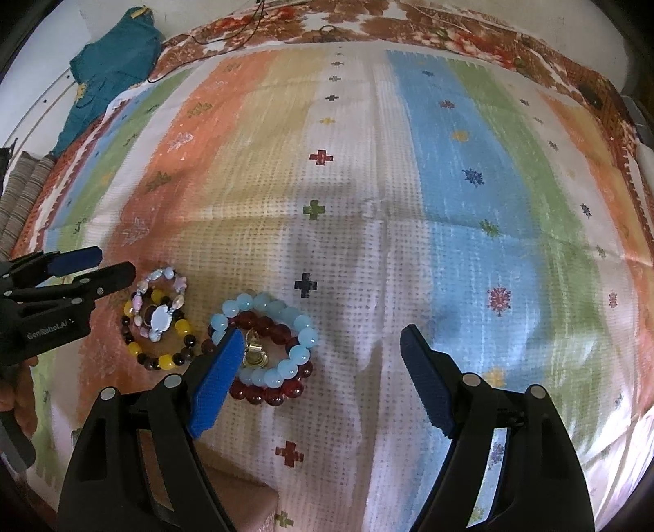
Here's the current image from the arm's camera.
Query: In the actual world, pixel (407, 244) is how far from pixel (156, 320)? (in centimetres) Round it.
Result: 20
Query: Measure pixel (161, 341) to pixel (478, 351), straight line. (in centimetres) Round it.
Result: 24
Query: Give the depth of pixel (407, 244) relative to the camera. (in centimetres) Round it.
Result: 17
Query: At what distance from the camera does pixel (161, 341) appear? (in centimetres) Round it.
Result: 16
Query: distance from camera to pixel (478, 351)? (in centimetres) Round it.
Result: 14
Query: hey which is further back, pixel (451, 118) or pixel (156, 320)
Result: pixel (451, 118)
